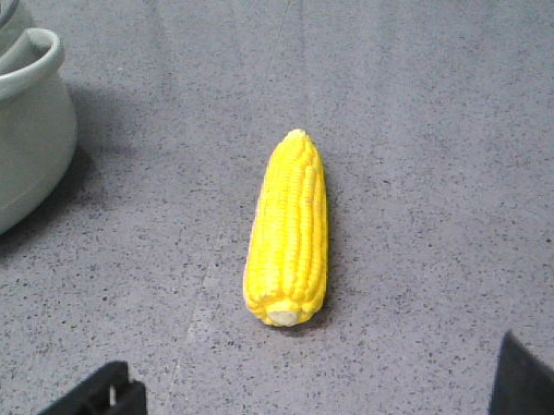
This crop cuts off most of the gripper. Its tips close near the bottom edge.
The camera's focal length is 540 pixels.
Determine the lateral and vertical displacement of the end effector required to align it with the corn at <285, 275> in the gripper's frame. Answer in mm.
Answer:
Left: 16 millimetres and down: 53 millimetres
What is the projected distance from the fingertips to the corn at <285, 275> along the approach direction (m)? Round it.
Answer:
0.19 metres
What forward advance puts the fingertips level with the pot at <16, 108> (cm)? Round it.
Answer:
26 centimetres
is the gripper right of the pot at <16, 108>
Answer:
Yep
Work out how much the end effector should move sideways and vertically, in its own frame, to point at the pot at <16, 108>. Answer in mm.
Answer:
Left: 190 millimetres and up: 33 millimetres
